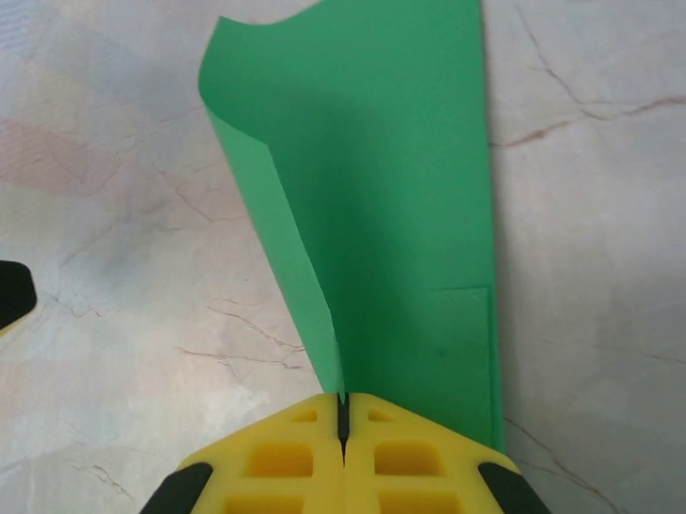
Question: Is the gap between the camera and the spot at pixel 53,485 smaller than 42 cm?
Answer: yep

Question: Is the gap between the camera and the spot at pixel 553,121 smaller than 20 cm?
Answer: yep

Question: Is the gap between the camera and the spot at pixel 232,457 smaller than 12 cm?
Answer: yep

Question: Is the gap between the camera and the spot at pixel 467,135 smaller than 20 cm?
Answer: yep

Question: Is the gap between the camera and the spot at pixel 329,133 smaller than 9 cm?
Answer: nope

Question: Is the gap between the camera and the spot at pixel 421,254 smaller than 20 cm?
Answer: yep

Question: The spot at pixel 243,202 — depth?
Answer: 14.8 cm

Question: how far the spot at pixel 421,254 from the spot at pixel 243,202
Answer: 7.2 cm

